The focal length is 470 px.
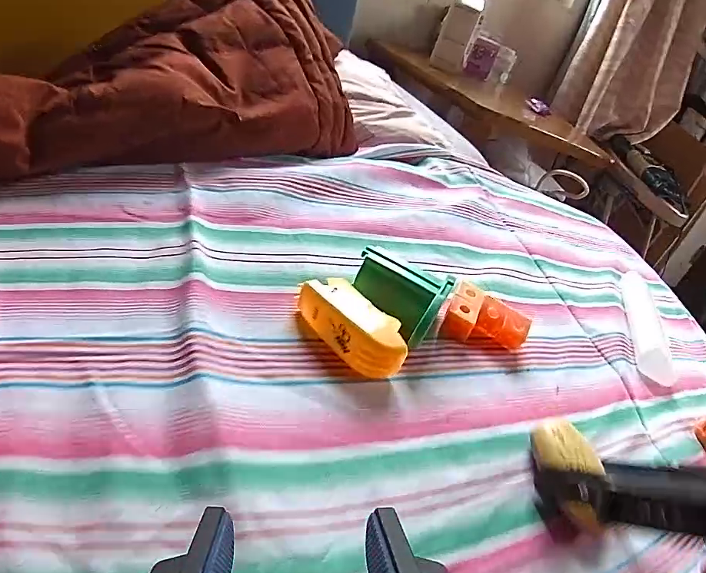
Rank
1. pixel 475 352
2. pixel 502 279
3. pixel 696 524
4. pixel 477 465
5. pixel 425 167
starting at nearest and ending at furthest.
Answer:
pixel 696 524
pixel 477 465
pixel 475 352
pixel 502 279
pixel 425 167

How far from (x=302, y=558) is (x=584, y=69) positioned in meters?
1.700

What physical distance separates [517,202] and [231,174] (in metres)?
0.354

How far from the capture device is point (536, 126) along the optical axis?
966 millimetres

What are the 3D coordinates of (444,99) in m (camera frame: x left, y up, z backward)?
(-0.199, 0.409, -0.954)

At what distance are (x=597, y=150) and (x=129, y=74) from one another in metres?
1.155

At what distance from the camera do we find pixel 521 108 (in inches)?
42.20

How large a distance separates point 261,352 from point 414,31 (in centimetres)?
129.5

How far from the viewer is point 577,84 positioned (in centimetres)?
140.9

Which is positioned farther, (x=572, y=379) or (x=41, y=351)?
(x=572, y=379)

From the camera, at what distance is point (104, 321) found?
0.741 feet

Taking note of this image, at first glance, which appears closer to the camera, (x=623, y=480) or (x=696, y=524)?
(x=696, y=524)

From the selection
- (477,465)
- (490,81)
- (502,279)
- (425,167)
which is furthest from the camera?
(490,81)

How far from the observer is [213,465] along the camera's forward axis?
183mm

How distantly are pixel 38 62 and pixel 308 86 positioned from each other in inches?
22.76

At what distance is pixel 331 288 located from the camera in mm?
274

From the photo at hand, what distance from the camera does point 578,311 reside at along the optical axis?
16.36 inches

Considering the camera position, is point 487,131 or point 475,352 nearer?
point 475,352

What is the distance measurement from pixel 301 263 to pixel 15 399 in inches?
7.82

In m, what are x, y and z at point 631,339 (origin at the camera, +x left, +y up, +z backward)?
(-0.285, -0.037, -0.424)

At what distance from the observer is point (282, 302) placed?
11.19 inches

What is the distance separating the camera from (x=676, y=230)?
5.636 ft

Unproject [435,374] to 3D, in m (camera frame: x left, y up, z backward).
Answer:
(-0.051, -0.052, -0.282)
